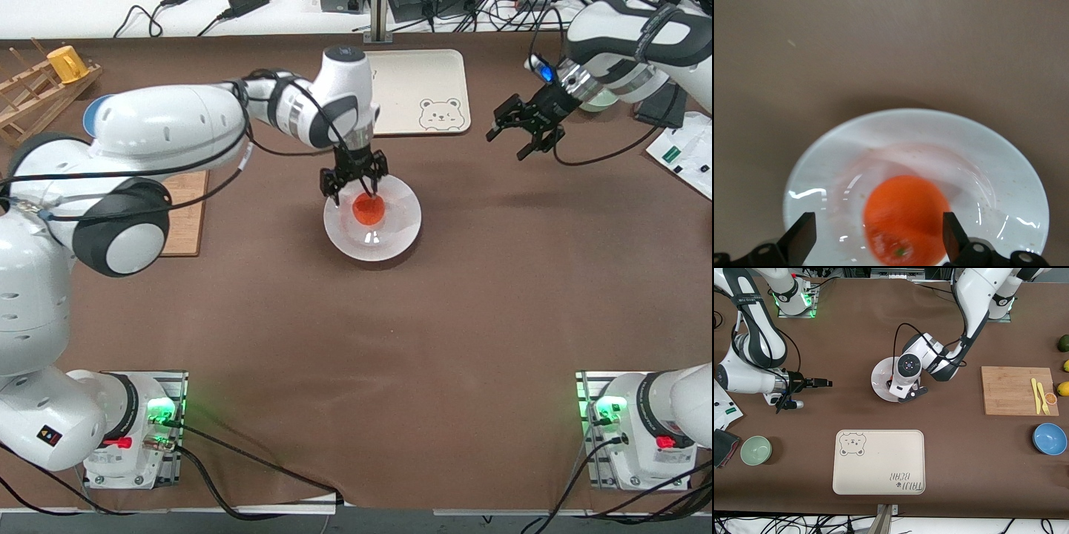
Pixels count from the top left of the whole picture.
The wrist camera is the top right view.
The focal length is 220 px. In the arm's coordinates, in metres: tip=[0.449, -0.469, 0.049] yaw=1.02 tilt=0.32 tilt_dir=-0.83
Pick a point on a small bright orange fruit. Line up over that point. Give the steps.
Small bright orange fruit: pixel (906, 227)
Where the gripper would land: (879, 216)
Gap right in the image ≈ 0.020 m
Gap up in the image ≈ -0.003 m
Image right, in the arm's axes = (cos(yaw), sin(yaw)) = (cos(1.02), sin(1.02)) = (0.523, 0.852)
Image up, in the arm's axes = (-sin(yaw), cos(yaw)) = (-0.852, 0.523)
Move = gap right · image right + gap up · image up = 0.020 · (0.523, 0.852) + (-0.003) · (-0.852, 0.523) = (0.013, 0.015) m
Goal = tip + move = (0.449, -0.469) + (0.013, 0.015) = (0.462, -0.454) m
Distance to move = √(0.013² + 0.015²) = 0.01985 m
Lined up before the move (within 0.02 m)? 0.01985 < 0.02, so yes
